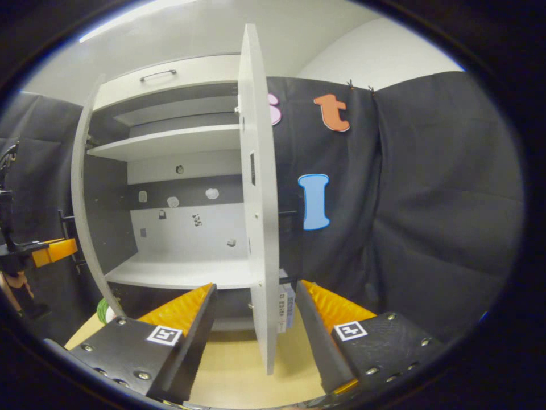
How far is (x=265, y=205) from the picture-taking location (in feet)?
0.561

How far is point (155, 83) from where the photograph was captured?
34.1 centimetres

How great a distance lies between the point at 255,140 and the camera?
0.173 m

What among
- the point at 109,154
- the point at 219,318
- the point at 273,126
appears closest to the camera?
the point at 109,154

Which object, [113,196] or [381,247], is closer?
[113,196]

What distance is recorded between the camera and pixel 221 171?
679mm

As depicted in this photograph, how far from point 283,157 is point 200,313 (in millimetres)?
912

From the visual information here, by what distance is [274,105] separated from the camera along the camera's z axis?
2.907 ft

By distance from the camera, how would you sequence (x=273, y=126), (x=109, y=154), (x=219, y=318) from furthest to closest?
(x=273, y=126), (x=219, y=318), (x=109, y=154)

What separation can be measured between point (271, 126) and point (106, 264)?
0.664m

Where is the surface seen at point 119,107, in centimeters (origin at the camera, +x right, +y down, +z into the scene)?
(-48.9, -37.4, 35.6)

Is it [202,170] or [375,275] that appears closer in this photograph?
[202,170]

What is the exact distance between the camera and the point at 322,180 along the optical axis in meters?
0.962

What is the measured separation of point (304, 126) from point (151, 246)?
1018 millimetres

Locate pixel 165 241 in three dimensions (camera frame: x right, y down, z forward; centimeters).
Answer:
(-44.2, 17.3, 65.6)

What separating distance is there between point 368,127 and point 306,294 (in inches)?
45.78

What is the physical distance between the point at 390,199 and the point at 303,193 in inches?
20.09

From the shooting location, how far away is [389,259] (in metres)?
0.855

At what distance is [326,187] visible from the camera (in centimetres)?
97.6

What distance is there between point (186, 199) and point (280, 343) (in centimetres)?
76.7

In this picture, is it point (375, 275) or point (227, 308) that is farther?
point (375, 275)

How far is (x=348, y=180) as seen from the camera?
984 millimetres

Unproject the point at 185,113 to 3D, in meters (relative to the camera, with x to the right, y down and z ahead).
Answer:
(-0.342, -0.427, 0.594)
